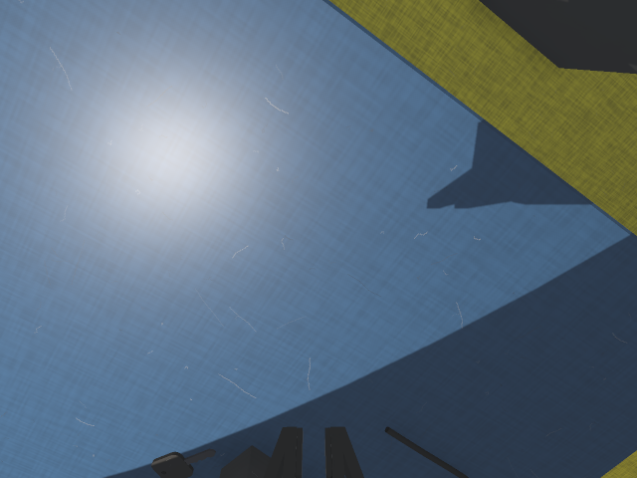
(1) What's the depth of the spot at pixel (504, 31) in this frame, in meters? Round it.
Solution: about 0.77 m
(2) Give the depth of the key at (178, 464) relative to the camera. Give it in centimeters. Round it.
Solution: about 35 cm
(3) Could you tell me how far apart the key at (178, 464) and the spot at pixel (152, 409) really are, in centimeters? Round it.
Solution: about 6 cm
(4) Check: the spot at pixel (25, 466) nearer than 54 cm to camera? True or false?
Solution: true
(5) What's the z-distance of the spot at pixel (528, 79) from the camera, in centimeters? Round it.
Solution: about 80 cm
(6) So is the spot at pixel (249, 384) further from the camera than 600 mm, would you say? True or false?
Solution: false
